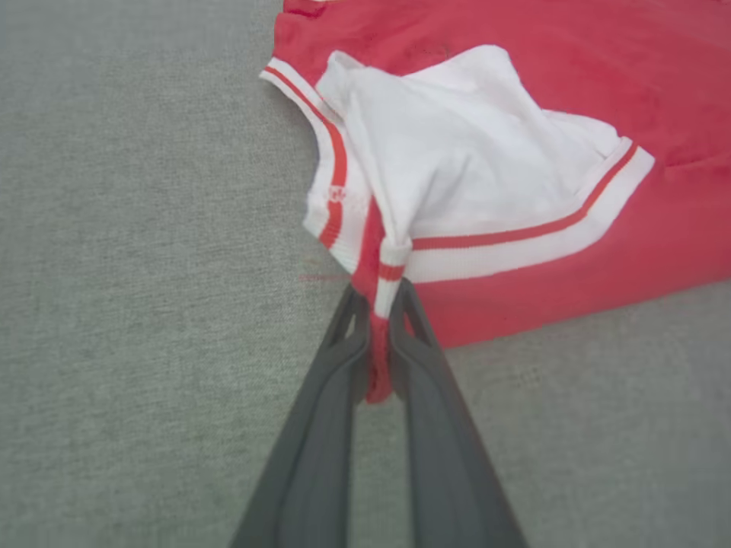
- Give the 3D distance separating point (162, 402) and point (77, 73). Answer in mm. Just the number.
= 197
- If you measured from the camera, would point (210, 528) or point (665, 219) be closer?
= point (210, 528)
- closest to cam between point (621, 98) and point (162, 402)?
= point (162, 402)
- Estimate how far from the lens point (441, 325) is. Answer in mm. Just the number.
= 147
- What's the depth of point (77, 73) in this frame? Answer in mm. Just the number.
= 213
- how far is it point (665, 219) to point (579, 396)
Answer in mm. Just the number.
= 100
